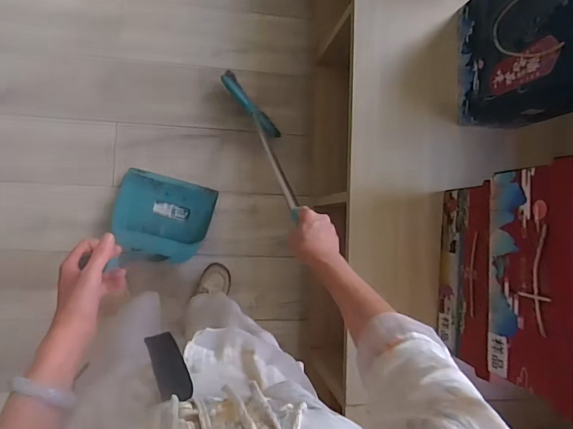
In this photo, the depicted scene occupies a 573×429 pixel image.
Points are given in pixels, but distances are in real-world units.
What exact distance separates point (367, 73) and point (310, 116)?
1.207 feet

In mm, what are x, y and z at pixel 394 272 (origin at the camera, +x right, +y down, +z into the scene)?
(259, 136, 1023)

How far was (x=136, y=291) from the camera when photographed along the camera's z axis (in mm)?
1205

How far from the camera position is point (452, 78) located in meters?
1.067

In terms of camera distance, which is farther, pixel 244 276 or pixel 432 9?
pixel 244 276

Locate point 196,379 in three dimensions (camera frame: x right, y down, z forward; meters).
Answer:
(-0.093, 0.170, 0.441)

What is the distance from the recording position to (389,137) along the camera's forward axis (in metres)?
1.035

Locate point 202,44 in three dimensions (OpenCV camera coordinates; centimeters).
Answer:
(-28.2, -57.2, 136.5)

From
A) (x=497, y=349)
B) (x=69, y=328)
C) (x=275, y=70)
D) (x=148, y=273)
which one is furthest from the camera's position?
(x=275, y=70)

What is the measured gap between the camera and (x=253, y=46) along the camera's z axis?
51.94 inches

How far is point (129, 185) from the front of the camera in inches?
50.67

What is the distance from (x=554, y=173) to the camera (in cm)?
68.6

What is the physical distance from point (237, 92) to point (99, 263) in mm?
876

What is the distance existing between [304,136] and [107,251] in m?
0.978

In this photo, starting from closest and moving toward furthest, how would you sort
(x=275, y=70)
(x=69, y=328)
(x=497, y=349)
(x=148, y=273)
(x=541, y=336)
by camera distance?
(x=69, y=328)
(x=541, y=336)
(x=497, y=349)
(x=148, y=273)
(x=275, y=70)

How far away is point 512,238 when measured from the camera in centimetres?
77.8

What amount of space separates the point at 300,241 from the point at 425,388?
0.863 ft

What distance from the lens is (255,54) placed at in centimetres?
132.6

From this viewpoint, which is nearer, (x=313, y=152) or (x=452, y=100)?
(x=452, y=100)

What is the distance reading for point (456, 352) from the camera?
37.99 inches

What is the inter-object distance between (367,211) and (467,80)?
41.7 centimetres

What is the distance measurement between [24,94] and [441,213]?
52.77 inches
